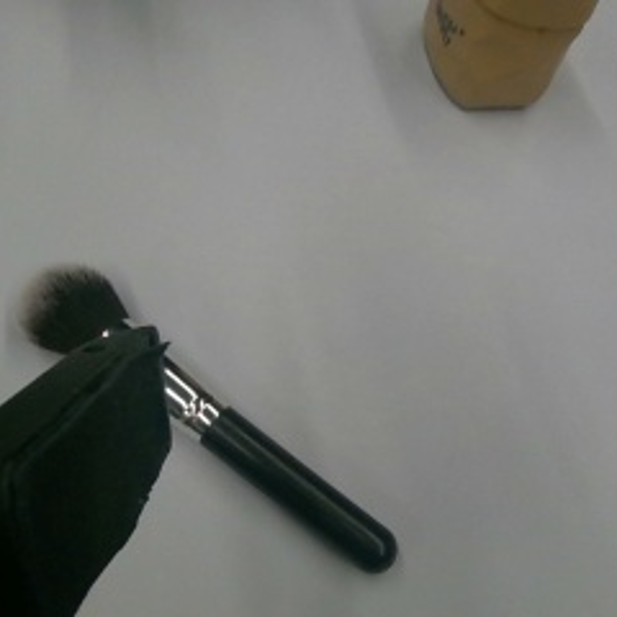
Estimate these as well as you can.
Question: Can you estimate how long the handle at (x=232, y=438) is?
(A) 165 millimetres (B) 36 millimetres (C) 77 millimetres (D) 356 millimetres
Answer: (C)

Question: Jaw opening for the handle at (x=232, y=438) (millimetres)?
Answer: 14 millimetres

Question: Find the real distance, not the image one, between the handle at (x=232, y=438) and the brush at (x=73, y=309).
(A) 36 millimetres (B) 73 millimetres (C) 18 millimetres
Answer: (B)

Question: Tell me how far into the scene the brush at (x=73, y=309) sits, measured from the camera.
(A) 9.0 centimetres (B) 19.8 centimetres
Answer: (B)

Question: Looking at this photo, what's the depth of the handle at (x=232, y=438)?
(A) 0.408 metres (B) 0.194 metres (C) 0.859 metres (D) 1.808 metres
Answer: (B)

